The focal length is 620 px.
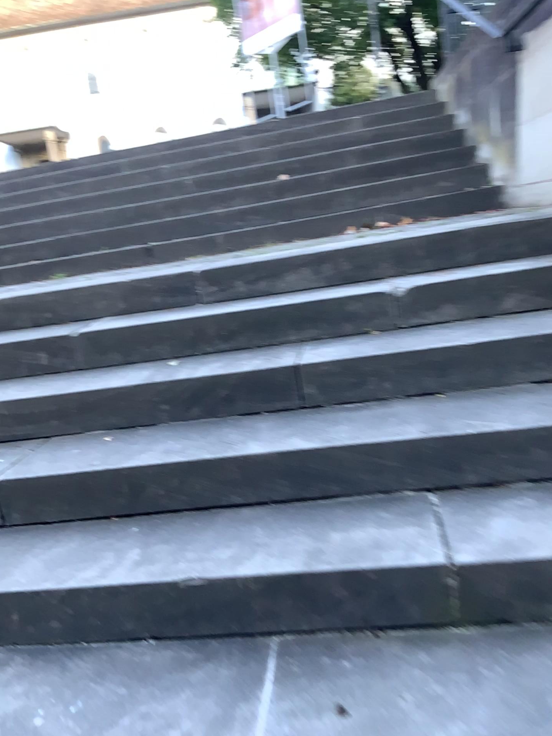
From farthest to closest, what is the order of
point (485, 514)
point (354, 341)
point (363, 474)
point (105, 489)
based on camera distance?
point (354, 341), point (105, 489), point (363, 474), point (485, 514)

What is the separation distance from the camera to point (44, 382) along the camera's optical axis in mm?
2193

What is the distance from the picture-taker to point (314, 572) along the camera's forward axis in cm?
130

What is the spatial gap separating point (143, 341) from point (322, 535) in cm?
114

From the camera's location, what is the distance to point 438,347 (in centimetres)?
181

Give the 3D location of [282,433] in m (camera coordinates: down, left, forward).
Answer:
(0.19, -0.02, 1.74)

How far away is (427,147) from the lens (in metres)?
4.49

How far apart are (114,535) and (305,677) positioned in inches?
25.3

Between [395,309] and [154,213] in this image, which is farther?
[154,213]

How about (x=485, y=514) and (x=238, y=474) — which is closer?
(x=485, y=514)

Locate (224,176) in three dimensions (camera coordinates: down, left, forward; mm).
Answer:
(-1538, 413, 4939)

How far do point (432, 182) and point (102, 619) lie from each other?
355 centimetres

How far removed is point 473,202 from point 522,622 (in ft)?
9.19

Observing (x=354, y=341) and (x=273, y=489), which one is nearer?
(x=273, y=489)

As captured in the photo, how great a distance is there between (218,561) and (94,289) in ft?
5.37

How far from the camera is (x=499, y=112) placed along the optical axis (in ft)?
12.9

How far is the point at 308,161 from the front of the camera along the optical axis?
188 inches

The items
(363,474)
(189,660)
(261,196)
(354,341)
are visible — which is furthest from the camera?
(261,196)

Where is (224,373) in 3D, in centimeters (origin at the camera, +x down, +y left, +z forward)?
(2, 16, 194)

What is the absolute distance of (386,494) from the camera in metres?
1.58

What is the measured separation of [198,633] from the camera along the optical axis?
4.50 feet

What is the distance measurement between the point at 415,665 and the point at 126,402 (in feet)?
3.88

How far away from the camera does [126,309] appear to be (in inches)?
101
